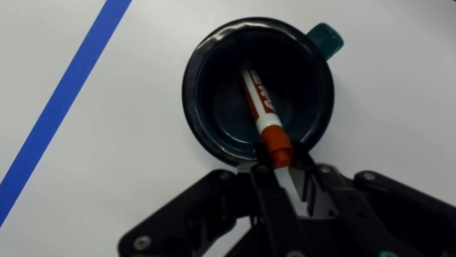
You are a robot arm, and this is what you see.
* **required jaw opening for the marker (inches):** 0.7
